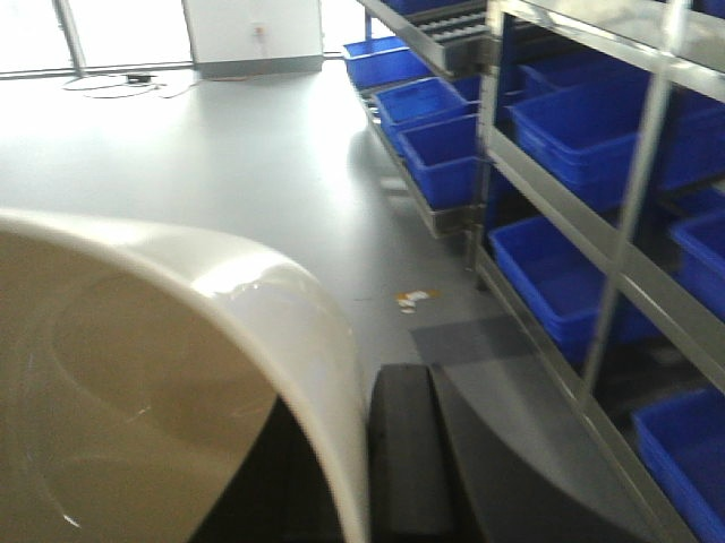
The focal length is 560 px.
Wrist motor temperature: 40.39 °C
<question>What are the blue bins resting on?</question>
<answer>The blue bins are resting on metal shelves.</answer>
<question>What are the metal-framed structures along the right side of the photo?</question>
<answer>Storage racks</answer>
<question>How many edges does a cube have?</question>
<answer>Twelve edges</answer>
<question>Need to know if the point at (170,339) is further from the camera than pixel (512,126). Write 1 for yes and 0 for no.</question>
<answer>0</answer>
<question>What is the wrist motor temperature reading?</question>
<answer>The wrist motor temperature is 40.39 °C.</answer>
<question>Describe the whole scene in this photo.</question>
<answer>The photo shows an indoor room with a smooth grey floor and bright windows at the back. Metal racks holding plastic containers line the right side. A large, shiny, pale rounded object fills the lower left, close to the camera, with a dark part beside it.</answer>
